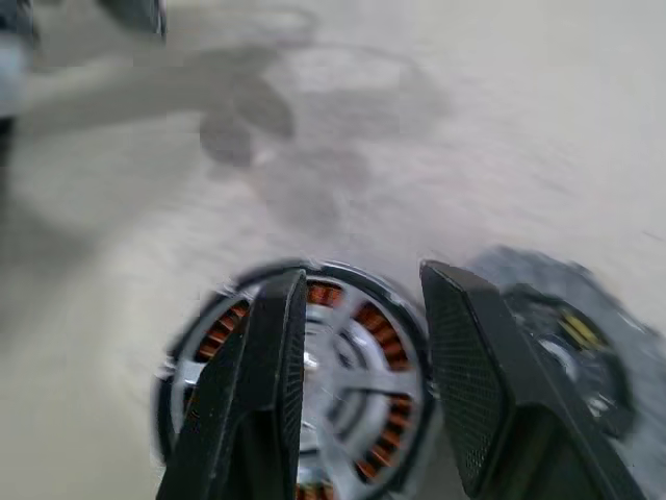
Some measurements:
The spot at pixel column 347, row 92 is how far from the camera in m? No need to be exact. around 0.27 m
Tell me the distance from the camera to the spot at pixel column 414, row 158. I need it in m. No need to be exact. around 0.23 m
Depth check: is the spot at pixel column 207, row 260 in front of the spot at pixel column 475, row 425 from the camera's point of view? no
